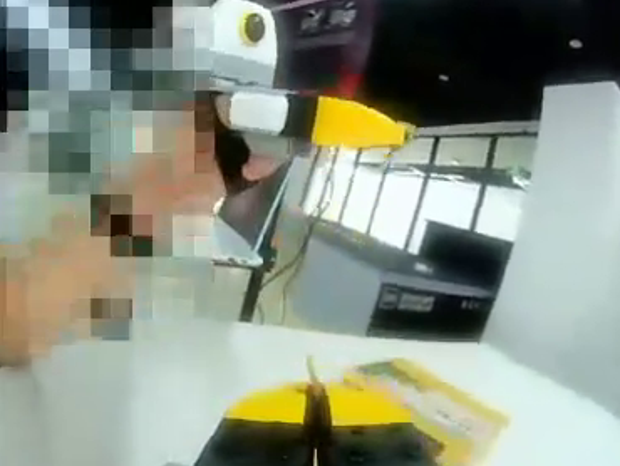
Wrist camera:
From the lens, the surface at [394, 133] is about 0.17 meters away.
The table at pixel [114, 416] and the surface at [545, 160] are 3.01 meters apart.
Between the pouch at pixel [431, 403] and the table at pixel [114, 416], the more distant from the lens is the pouch.
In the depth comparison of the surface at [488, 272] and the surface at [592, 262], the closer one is the surface at [592, 262].
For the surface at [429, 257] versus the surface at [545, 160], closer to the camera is the surface at [545, 160].
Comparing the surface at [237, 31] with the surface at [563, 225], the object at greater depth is the surface at [563, 225].
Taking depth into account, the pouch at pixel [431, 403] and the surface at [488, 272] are 2.98 meters apart.
